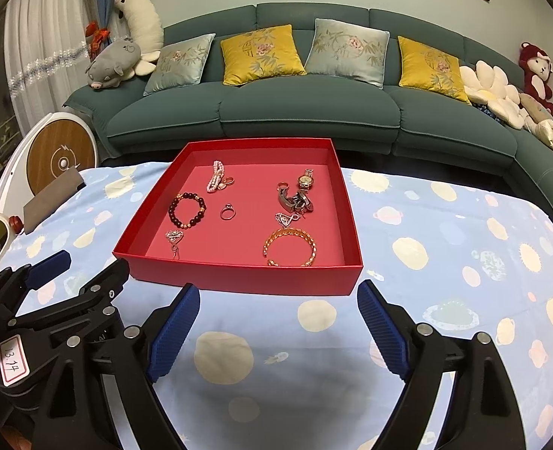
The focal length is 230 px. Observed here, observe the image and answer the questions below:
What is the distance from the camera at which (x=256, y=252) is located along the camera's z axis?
25.1 centimetres

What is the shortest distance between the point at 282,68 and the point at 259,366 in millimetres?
1184

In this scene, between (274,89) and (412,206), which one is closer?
(412,206)

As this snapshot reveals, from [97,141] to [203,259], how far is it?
4.171ft

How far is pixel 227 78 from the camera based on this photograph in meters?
0.987

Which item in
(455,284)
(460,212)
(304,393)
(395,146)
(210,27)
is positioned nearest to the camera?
(304,393)

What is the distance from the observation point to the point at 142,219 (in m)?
0.243

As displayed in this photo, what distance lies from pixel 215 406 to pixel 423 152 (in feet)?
3.269

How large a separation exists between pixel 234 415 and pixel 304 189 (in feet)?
0.925

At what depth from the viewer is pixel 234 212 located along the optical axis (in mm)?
297

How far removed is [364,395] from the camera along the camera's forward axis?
138 millimetres

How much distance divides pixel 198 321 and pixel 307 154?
288mm

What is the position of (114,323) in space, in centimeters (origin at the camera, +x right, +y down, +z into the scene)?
(-7.6, 4.6, 8.1)

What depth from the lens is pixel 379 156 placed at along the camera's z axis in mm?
921

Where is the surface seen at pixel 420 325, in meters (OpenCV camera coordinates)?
(0.052, 0.037, 0.066)

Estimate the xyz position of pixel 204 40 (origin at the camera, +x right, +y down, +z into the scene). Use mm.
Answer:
(-425, -1079, 989)

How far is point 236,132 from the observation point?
849 mm

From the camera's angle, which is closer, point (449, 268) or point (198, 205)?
point (449, 268)

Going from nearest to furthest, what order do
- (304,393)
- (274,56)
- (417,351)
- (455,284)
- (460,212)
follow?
(417,351) → (304,393) → (455,284) → (460,212) → (274,56)

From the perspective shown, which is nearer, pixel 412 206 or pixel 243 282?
pixel 243 282

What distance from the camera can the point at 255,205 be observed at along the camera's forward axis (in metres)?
0.306

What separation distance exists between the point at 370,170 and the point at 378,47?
67.7 centimetres

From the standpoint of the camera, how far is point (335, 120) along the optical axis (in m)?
0.745
